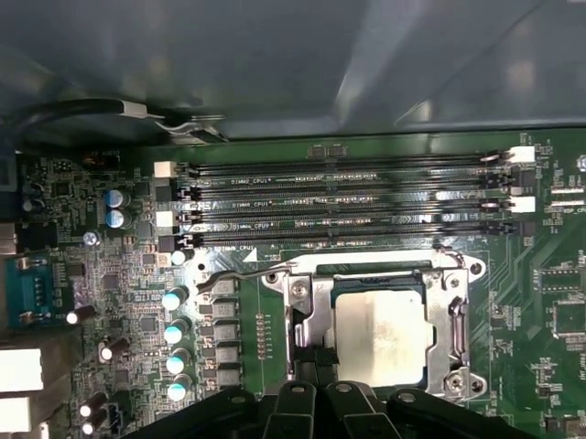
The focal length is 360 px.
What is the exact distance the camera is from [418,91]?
0.114 m

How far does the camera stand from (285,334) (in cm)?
16.9

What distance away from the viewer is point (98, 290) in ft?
0.555

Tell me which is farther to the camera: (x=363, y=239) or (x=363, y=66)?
(x=363, y=239)

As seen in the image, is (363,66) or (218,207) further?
(218,207)

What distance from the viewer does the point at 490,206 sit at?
0.162 meters

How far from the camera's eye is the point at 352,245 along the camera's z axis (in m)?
0.167

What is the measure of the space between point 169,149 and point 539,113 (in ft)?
0.526

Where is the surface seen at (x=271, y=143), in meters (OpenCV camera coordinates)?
(-0.010, -0.037, 0.165)

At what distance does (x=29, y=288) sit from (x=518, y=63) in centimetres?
20.1

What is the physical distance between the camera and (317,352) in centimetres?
15.3

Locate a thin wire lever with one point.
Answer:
(238, 275)

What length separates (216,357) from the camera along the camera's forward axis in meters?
0.164

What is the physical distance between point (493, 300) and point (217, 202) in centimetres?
13.7

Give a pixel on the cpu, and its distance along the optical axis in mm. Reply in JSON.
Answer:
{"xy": [383, 337], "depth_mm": 162}

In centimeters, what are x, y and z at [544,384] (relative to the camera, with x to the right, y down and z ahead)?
(12.0, 7.7, 17.1)

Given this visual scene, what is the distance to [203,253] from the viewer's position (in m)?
0.169

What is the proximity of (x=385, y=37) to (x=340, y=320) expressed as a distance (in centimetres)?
11.8
